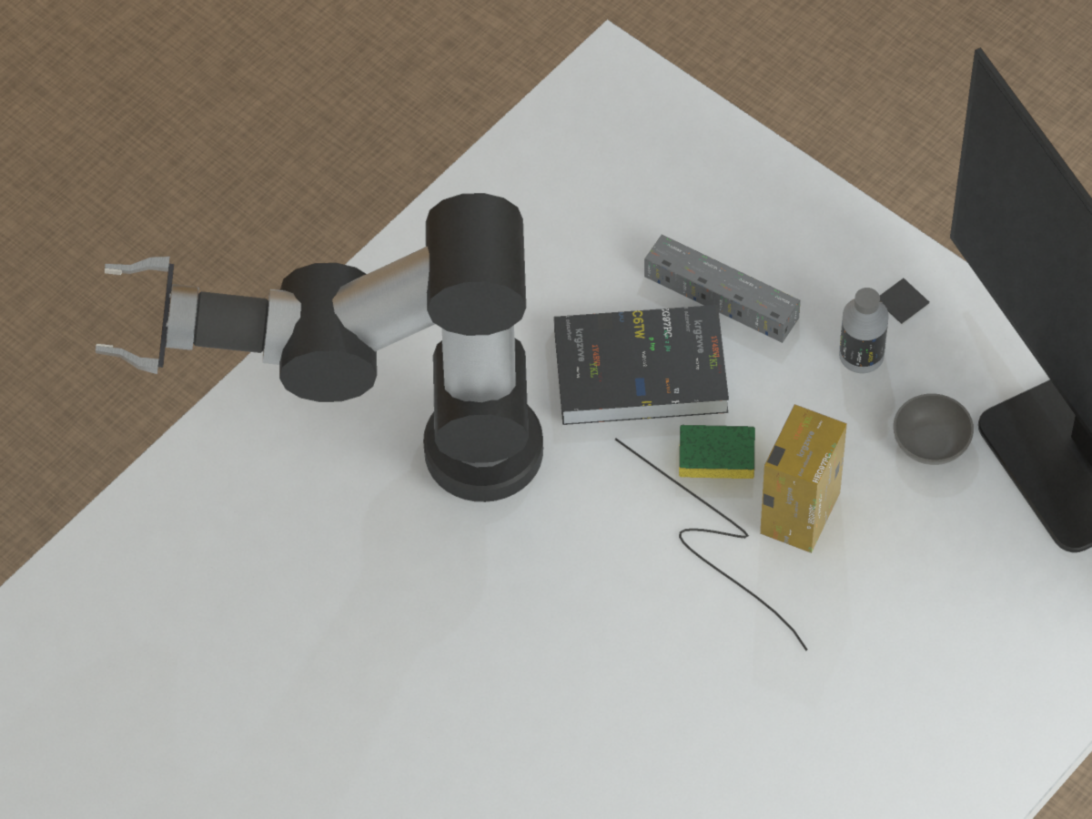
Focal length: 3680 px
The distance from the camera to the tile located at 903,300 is 4.5 meters.
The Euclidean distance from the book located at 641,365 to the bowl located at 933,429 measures 0.4 meters.
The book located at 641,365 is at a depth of 4.5 meters.
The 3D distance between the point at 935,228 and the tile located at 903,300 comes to 0.9 meters.
